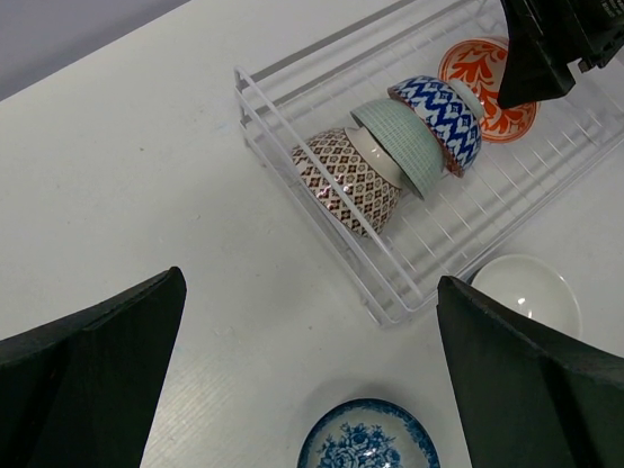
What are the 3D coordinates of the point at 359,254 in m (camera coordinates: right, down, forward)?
(0.040, 0.017, 0.368)

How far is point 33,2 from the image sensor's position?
0.45m

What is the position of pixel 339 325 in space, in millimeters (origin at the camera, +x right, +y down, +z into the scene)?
(28, 93, 448)

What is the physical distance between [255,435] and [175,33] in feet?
1.57

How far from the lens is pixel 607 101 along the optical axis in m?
0.59

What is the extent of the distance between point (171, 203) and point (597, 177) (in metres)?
0.52

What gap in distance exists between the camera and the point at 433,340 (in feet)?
1.48

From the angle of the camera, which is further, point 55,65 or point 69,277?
point 55,65

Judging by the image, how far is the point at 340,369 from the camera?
0.43 meters

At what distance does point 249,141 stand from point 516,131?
0.28 m

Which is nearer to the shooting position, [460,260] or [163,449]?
[163,449]

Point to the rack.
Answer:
(264,127)

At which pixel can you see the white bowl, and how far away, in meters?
(526,296), 0.448 meters

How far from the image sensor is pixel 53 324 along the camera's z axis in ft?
0.33

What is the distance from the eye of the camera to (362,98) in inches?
21.64

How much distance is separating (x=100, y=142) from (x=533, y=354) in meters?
0.51

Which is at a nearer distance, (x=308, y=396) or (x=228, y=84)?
(x=308, y=396)

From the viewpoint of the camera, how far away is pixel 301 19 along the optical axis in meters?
0.58

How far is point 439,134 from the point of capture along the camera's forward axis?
0.39m
